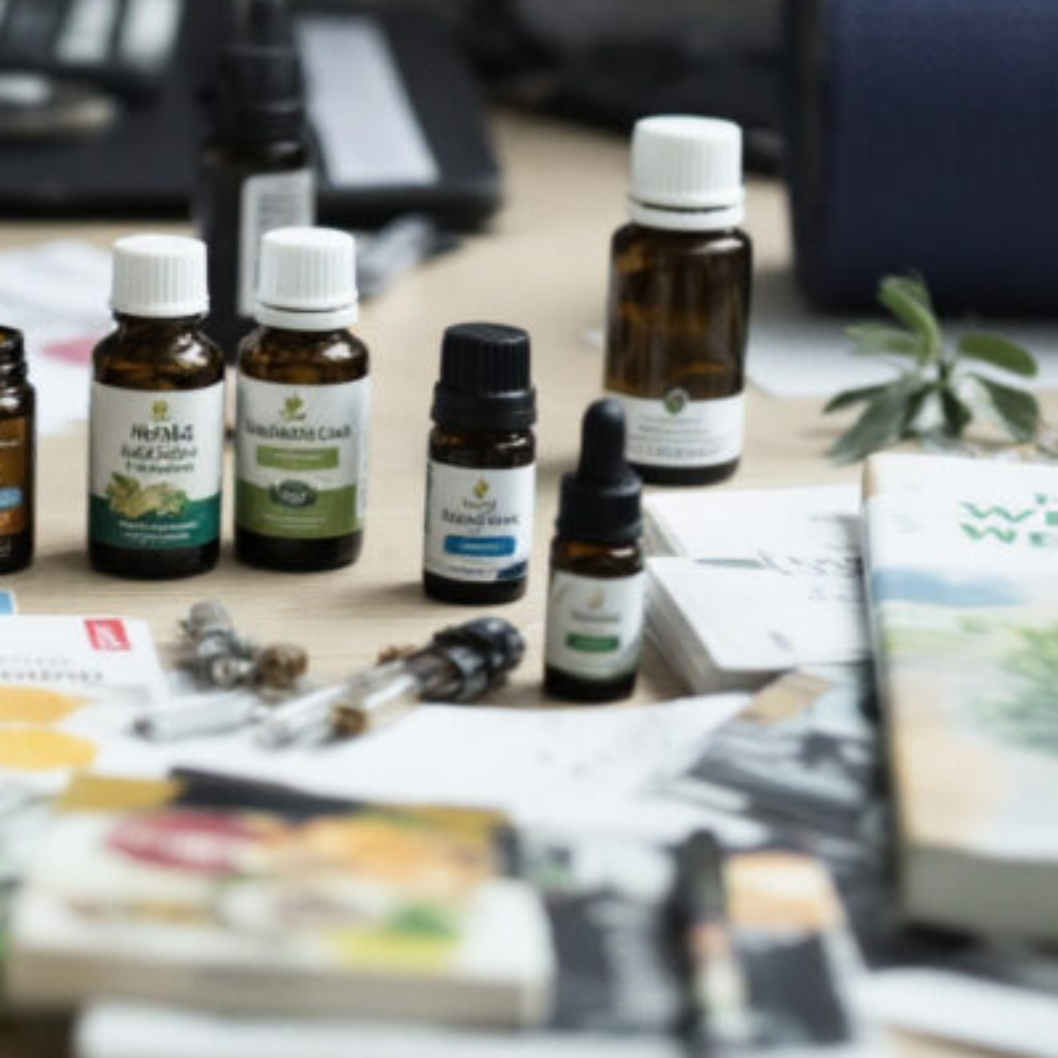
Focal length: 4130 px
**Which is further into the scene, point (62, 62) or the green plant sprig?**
Point (62, 62)

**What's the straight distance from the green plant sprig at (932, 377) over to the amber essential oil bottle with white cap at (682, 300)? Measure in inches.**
Roughly 2.7 inches

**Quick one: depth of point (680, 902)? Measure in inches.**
Roughly 30.0 inches

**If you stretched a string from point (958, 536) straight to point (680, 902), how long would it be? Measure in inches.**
Roughly 7.4 inches

